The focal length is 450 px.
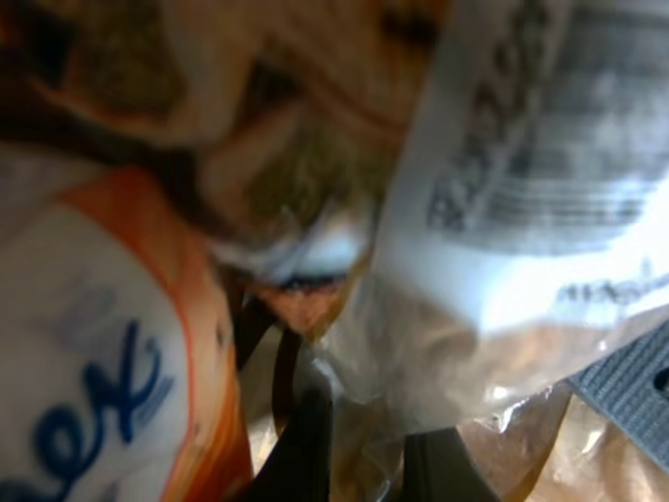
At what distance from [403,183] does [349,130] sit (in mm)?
11

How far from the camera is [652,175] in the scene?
0.060 meters

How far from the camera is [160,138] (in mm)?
61

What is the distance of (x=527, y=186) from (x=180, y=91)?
47mm

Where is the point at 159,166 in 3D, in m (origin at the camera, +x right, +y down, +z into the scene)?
(-0.024, -0.012, 0.063)

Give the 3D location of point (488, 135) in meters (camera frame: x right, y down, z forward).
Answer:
(0.020, -0.015, 0.059)

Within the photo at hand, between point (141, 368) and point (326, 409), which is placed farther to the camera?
point (326, 409)

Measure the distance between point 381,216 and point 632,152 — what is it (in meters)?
0.035

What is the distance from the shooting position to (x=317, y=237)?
0.227ft

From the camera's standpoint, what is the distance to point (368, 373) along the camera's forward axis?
0.273ft

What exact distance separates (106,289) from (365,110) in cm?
4.0

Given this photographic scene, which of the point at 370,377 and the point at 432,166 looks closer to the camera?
the point at 432,166

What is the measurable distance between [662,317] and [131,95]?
88 mm

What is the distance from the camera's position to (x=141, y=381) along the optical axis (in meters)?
0.055

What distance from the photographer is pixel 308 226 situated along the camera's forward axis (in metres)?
0.068

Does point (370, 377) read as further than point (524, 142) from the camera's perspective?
Yes

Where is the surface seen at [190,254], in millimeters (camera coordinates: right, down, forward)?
(-20, 1, 63)

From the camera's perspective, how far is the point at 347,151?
64mm

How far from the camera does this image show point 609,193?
0.200ft

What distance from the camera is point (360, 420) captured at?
0.280 ft
